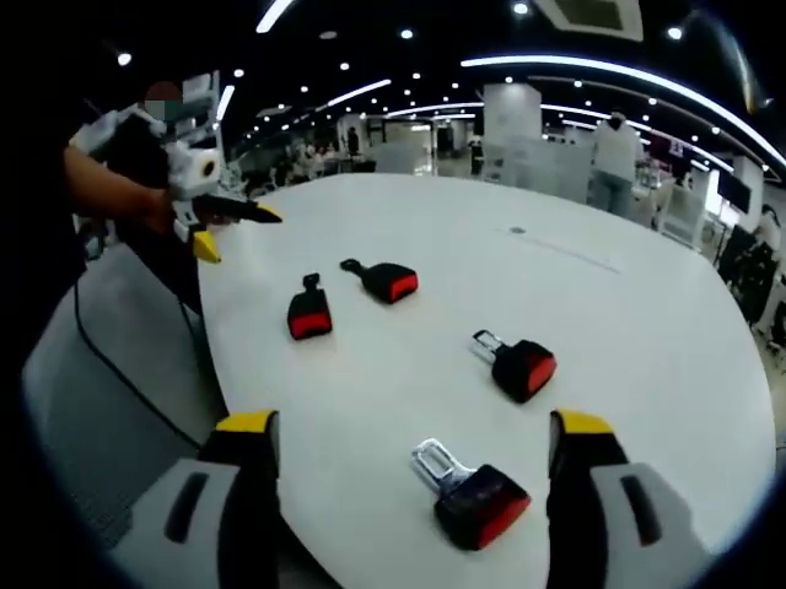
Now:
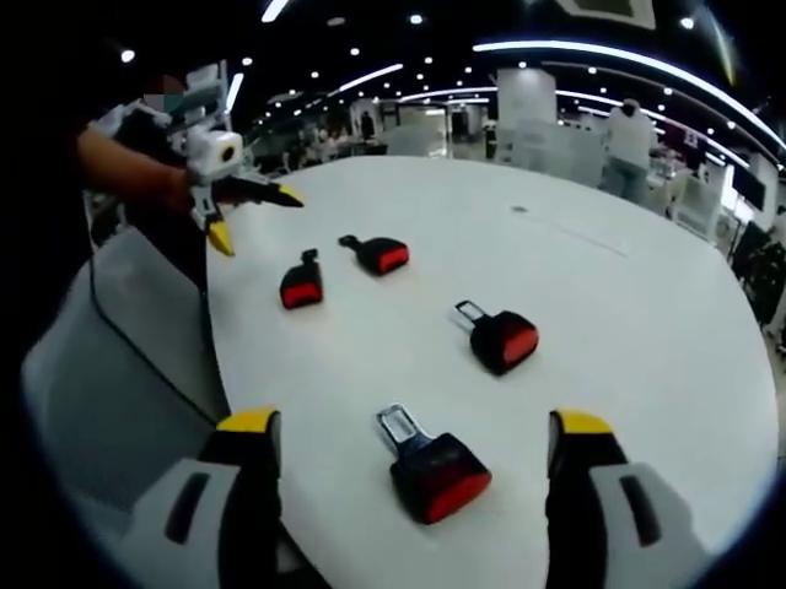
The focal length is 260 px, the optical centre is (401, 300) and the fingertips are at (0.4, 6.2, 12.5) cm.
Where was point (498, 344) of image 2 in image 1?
[521, 374]
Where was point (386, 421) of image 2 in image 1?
[422, 458]
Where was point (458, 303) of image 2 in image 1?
[476, 333]
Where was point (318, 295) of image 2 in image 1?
[328, 325]
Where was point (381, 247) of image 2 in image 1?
[388, 273]
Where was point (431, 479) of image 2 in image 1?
[479, 512]
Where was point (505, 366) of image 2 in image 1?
[528, 395]
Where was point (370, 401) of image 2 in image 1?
[397, 436]
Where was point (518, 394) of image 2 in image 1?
[541, 420]
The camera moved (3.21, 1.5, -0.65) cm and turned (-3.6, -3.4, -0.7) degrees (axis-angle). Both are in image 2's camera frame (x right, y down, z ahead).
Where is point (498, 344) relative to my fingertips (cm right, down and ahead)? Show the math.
In image 1: (521, 374)
Lens distortion: too large to triangulate
Estimated depth: about 19.4 cm
Right of the camera: about 7.7 cm
Down from the camera: about 3.5 cm
From the fingertips = (right, down, depth) - fingertips = (7.7, 3.5, 19.4) - (0.4, 6.2, 12.5) = (7.3, -2.7, 6.9) cm
Between the fingers? no
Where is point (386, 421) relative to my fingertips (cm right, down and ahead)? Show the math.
In image 1: (422, 458)
Lens distortion: large, but it mostly cancels out here
Corrected for the turn = (422, 458) rotated by (3.6, 3.4, 0.7) degrees = (435, 438)
Shift in x = 435 - 386 = 49 px
Pixels from centre = 435 - 401 = 34 px
Depth = (focal length * move right - pixels from centre * move ahead) / shift = (260 * 3.21 - 34 * (-0.65)) / 49 = (834.6 - (-22.1)) / 49 = 856.7 / 49 = 17.5 cm
Right of the camera: about -1.1 cm
Down from the camera: about 8.8 cm
From the fingertips = (right, down, depth) - fingertips = (-1.1, 8.8, 17.5) - (0.4, 6.2, 12.5) = (-1.5, 2.6, 5.0) cm
Between the fingers? no
